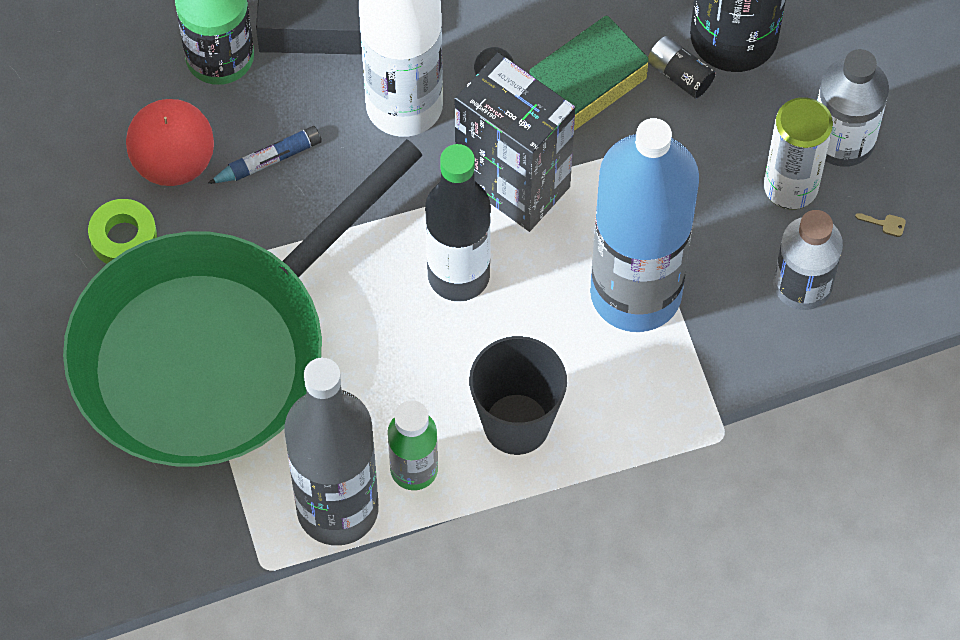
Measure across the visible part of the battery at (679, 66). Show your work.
True span ≈ 6.6 cm
Edges: (654, 47), (708, 87)
Span in pixels = sqrt((708 - 654)^2 + (87 - 47)^2) = 67 px
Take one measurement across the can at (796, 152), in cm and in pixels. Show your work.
True span ≈ 5.1 cm
Edges: (770, 147), (824, 159)
Span in pixels = sqrt((824 - 770)^2 + (159 - 147)^2) = 55 px
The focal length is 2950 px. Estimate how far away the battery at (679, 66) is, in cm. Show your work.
Depth = focal length * true span / span in pixels = 2950 * 6.6 / 67 = 290.6 cm
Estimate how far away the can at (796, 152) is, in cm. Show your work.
Depth = focal length * true span / span in pixels = 2950 * 5.1 / 55 = 273.5 cm
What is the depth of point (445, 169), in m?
2.605
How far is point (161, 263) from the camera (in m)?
2.798
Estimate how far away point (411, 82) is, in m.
2.788
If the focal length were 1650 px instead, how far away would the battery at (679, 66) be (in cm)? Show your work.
Depth = focal length * true span / span in pixels = 1650 * 6.6 / 67 = 162.5 cm
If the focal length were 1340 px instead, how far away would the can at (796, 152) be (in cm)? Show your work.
Depth = focal length * true span / span in pixels = 1340 * 5.1 / 55 = 124.3 cm
